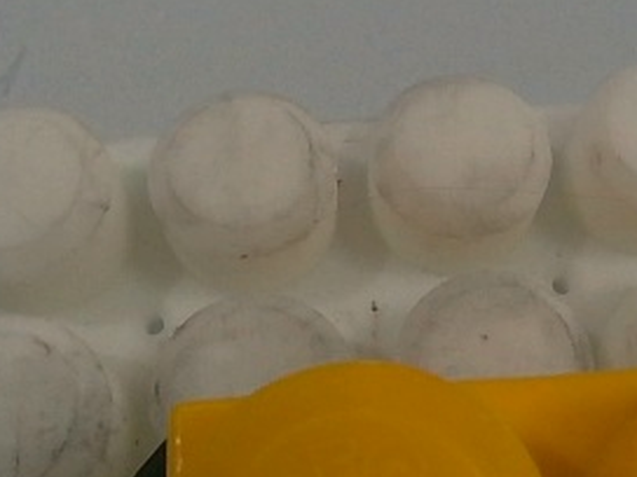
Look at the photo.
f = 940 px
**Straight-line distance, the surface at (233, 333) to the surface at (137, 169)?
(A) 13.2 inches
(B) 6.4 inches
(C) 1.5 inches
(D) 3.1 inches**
C

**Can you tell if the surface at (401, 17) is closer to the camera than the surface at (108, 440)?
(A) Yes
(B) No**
B

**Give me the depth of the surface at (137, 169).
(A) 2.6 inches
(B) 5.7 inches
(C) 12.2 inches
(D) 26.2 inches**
B

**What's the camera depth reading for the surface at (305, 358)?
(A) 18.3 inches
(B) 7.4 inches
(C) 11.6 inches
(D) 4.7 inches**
D

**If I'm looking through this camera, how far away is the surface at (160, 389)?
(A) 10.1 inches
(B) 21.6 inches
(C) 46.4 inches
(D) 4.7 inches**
D

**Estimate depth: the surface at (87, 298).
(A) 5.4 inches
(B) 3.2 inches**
A

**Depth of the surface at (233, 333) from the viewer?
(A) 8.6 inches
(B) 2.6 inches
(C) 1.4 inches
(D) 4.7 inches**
D

